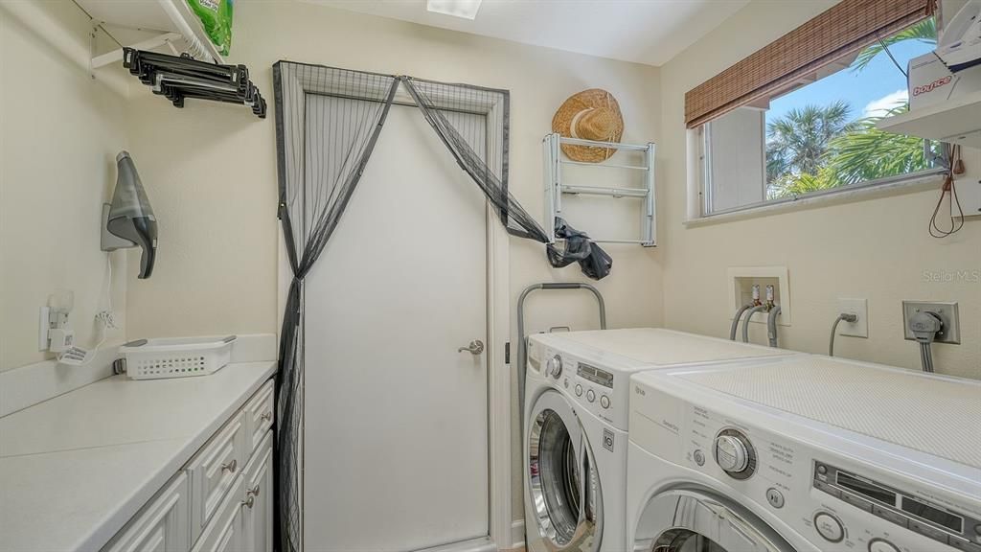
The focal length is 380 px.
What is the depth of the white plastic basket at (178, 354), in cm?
124.1
